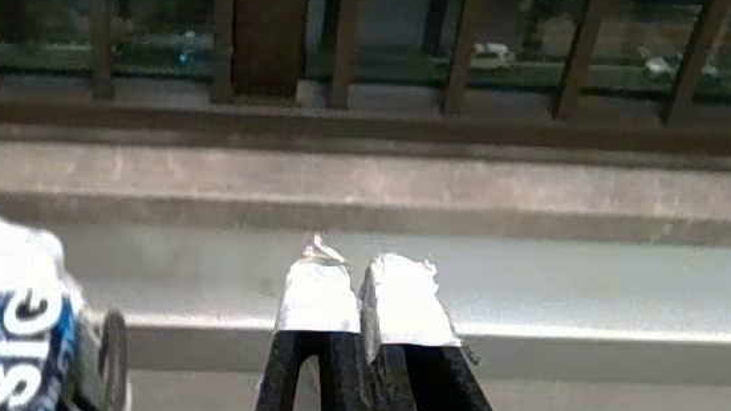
Prompt: Depth reading at the surface at (660, 146) in cm?
Response: 96.4cm

Prompt: Along the camera's optical axis, how much farther is the surface at (197, 143) than the surface at (63, 292) in cm?
Response: 31.9cm

Prompt: Find the distance between the surface at (677, 116) and the camera. (in cm)
Response: 96.5cm

Prompt: In this picture, how far from the camera is the surface at (652, 371) in cm?
Response: 105.9cm

